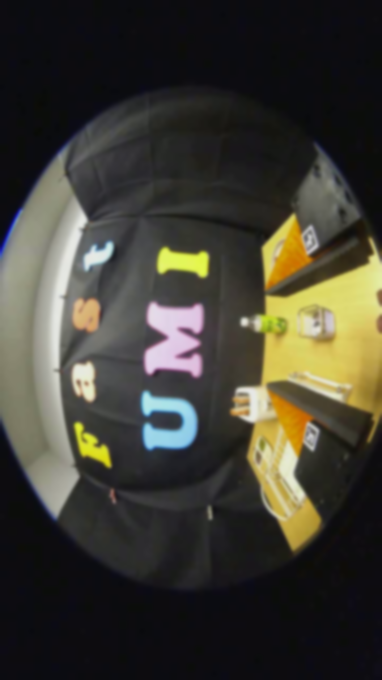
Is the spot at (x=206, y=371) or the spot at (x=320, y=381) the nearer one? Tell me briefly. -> The spot at (x=320, y=381), it seems.
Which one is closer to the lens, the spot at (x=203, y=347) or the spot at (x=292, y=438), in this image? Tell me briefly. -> Closer: the spot at (x=292, y=438)
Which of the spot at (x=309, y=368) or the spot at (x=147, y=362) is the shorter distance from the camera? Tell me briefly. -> Closer: the spot at (x=309, y=368)
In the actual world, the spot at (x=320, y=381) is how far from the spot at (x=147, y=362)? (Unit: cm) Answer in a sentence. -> They're about 76.9 centimetres apart.
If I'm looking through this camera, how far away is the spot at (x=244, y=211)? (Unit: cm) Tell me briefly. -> 80.0 centimetres.
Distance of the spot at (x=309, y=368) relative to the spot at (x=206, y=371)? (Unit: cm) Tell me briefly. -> Around 50.2 centimetres, point to point.
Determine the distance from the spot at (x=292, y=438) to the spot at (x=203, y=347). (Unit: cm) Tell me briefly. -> About 70.6 centimetres.
